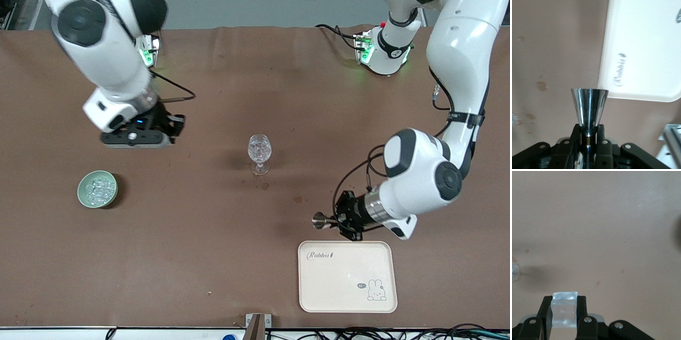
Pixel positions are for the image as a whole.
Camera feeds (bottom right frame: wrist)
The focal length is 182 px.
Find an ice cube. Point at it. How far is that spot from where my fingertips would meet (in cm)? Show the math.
Where the fingertips would meet: at (564, 306), depth ≈ 16.4 cm
Ice cube: at (565, 309), depth ≈ 14.2 cm
Ahead = object depth - fingertip depth = 14.2 - 16.4 = -2.2 cm
Right of the fingertips ≈ 0.2 cm
Down from the fingertips ≈ -0.5 cm
Total distance = sqrt(ahead^2 + right^2 + down^2) = sqrt((-2.2)^2 + 0.2^2 + (-0.5)^2) = 2.3 cm
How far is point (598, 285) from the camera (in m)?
0.533
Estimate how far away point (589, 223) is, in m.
0.511
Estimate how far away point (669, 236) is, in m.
0.507
